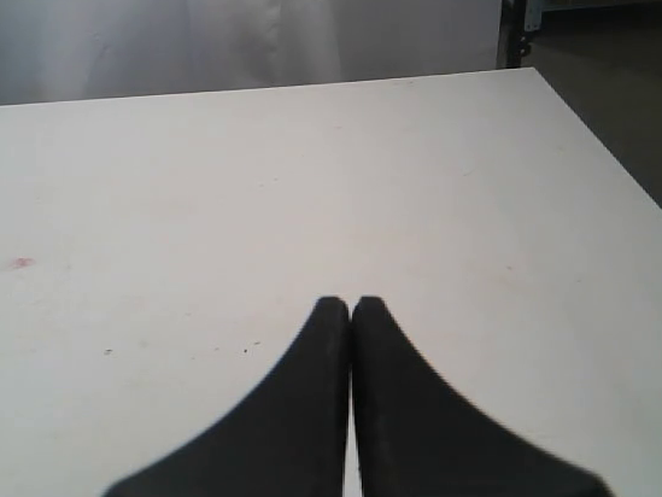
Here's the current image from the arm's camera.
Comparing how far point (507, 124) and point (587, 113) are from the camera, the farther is point (587, 113).
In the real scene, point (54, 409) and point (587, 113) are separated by 232.6 centimetres, point to point.
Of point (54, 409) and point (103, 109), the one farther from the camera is point (103, 109).
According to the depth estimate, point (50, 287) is 41.5 centimetres from the camera.
